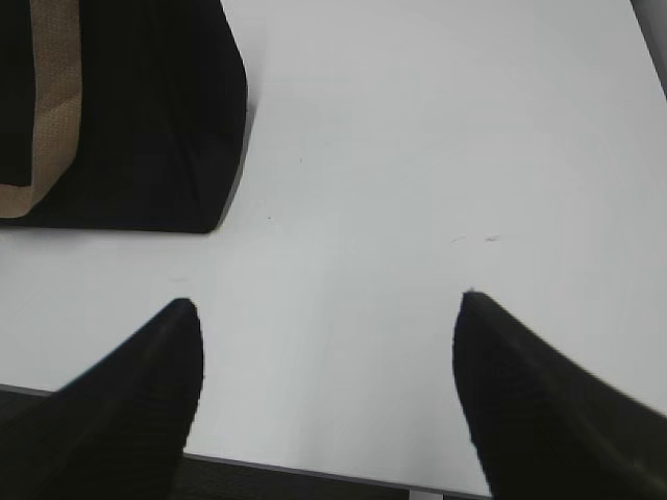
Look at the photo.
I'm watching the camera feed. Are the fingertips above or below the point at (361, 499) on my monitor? above
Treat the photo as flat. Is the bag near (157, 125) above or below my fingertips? above
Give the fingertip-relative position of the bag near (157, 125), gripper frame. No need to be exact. 10 centimeters left; 0 centimeters up; 22 centimeters forward
